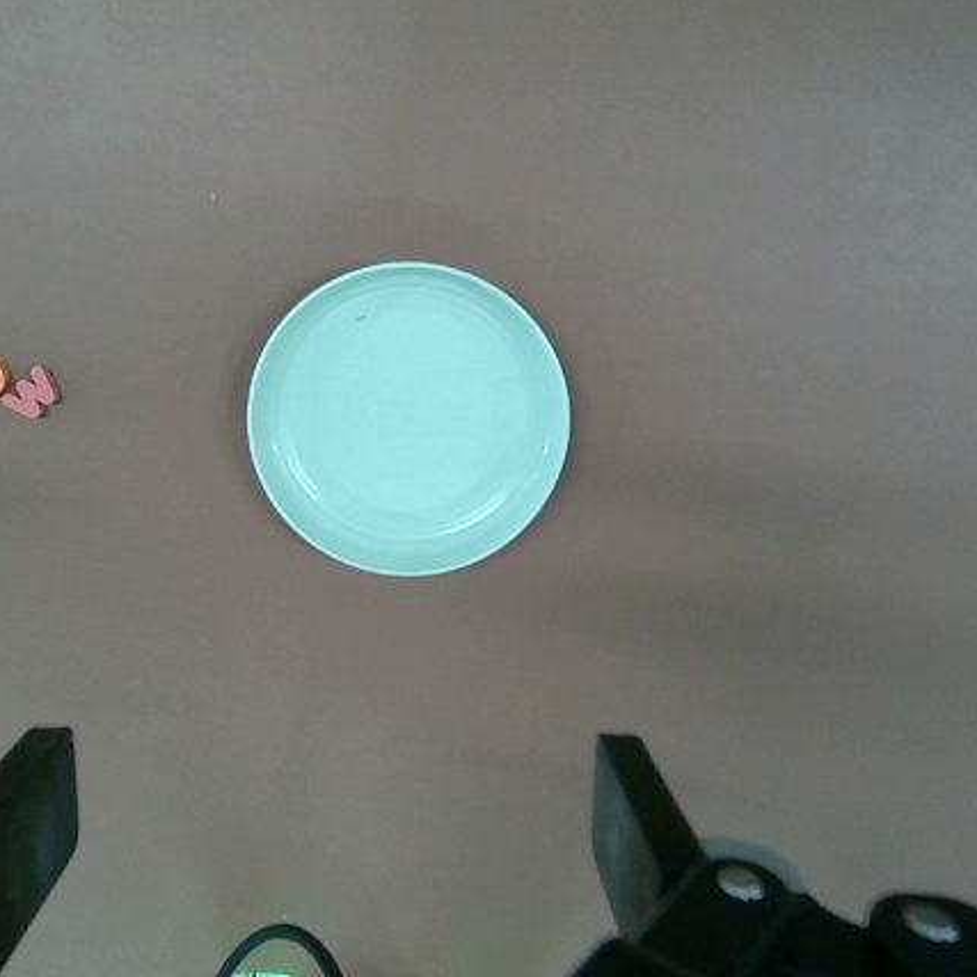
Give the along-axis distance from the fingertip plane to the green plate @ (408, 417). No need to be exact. 41 cm
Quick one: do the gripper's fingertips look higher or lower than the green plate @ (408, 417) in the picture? lower
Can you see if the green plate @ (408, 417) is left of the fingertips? no
